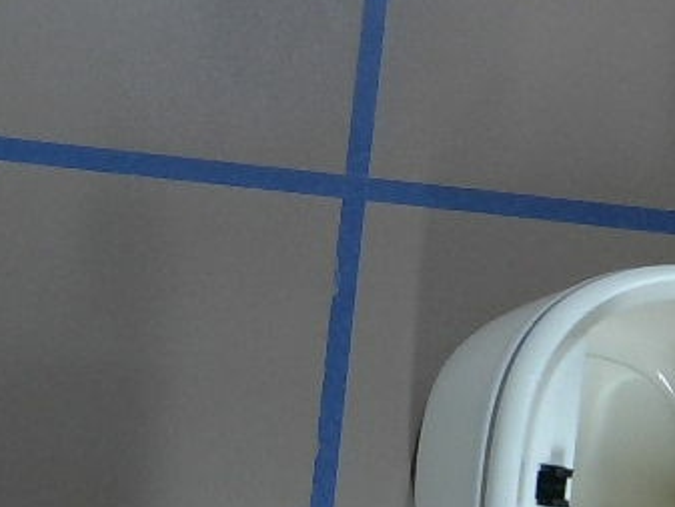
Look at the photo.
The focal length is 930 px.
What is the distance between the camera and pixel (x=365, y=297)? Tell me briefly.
It's roughly 392 mm from the lens.
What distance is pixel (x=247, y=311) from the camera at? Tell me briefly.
About 386 mm from the camera.
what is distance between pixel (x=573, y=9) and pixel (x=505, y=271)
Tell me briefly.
I'd say 118 mm.
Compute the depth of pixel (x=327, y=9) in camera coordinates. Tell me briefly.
I'd say 407 mm.
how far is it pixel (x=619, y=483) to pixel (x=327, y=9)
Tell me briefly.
Just about 235 mm.
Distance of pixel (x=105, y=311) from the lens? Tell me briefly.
Depth: 380 mm.
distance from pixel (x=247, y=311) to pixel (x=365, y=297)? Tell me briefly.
It comes to 50 mm.
